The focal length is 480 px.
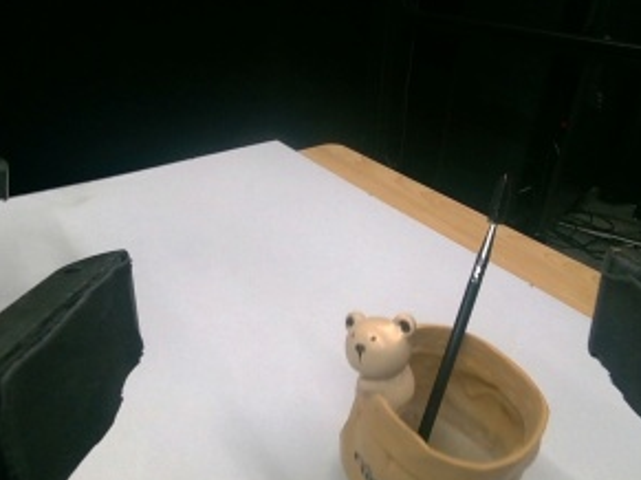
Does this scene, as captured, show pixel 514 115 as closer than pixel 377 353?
No

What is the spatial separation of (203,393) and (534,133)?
144.7 cm

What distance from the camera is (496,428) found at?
0.235 m

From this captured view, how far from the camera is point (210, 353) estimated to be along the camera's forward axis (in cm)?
32.2

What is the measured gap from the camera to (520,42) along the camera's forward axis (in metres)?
1.109

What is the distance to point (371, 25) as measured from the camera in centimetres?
122.9

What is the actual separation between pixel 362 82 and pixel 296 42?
0.281 metres

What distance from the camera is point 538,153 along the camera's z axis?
5.031 feet

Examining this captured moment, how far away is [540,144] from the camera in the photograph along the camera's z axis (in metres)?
1.517

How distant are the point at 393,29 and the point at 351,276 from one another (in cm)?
110.5

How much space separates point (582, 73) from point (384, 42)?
589 mm

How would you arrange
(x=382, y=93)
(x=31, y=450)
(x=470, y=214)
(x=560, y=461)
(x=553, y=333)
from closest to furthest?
(x=31, y=450)
(x=560, y=461)
(x=553, y=333)
(x=470, y=214)
(x=382, y=93)

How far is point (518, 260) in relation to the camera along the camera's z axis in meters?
0.457

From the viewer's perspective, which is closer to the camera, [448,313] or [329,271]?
[448,313]

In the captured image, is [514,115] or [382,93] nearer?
[382,93]

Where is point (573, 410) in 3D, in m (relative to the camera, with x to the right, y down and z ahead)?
(0.154, 0.104, 0.291)

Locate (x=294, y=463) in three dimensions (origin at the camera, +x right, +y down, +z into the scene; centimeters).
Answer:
(-1.4, 12.0, 25.6)

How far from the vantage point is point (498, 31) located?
1.148m

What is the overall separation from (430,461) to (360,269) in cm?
23.8

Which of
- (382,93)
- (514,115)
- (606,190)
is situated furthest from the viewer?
(606,190)

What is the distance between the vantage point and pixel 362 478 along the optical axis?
0.225m

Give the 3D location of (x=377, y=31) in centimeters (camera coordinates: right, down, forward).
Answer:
(15.2, -55.1, 125.8)

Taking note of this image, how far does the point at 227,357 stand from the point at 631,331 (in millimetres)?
272
